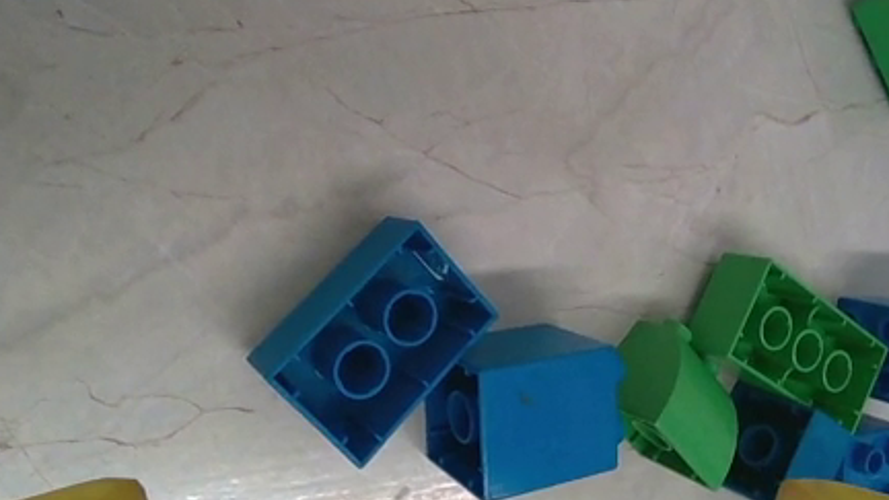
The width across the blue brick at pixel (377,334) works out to 4.8 cm.
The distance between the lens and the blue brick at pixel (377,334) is 18.8 cm.
